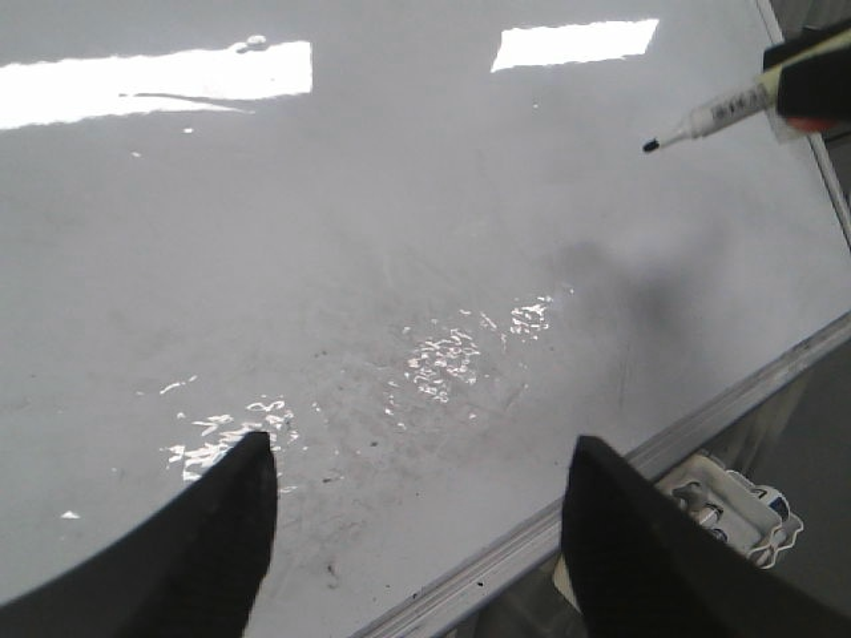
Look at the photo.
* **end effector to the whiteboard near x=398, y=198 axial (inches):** 8.3
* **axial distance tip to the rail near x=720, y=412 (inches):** 10.3
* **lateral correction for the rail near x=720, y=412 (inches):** 7.4 to the right
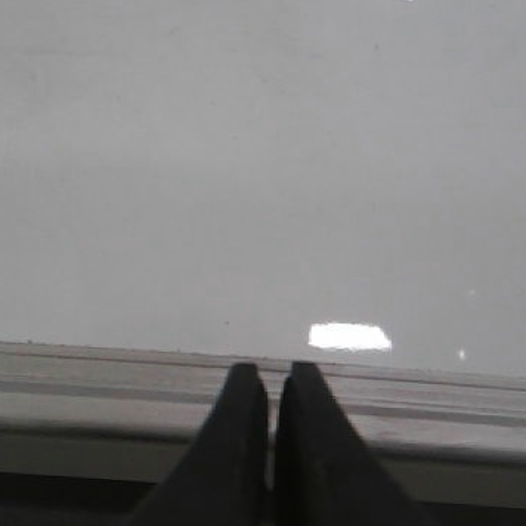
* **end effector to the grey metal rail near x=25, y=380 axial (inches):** 2.0
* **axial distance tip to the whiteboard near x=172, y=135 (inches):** 3.6
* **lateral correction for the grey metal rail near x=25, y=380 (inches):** 2.3 to the left
